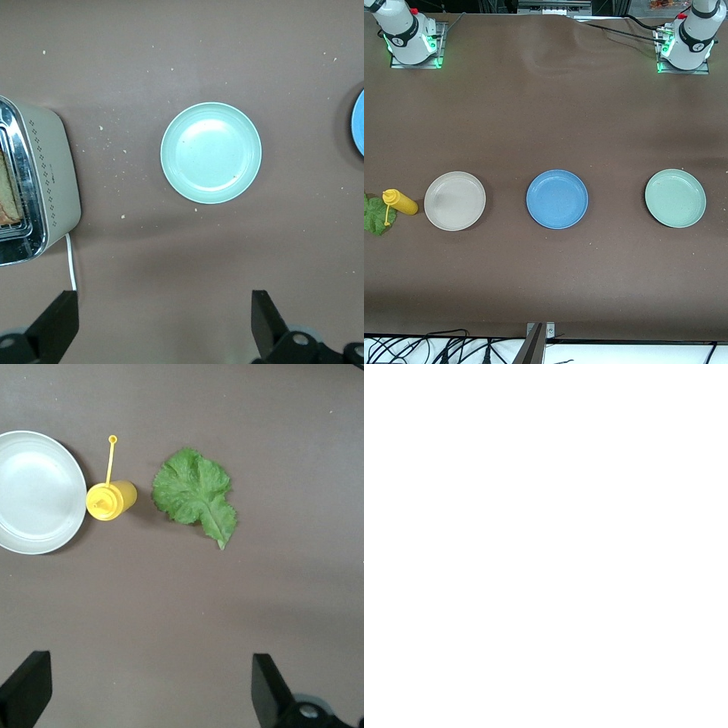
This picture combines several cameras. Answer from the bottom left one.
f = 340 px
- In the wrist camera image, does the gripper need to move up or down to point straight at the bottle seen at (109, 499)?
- up
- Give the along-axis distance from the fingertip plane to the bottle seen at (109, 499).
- roughly 10in
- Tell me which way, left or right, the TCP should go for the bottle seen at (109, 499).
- left
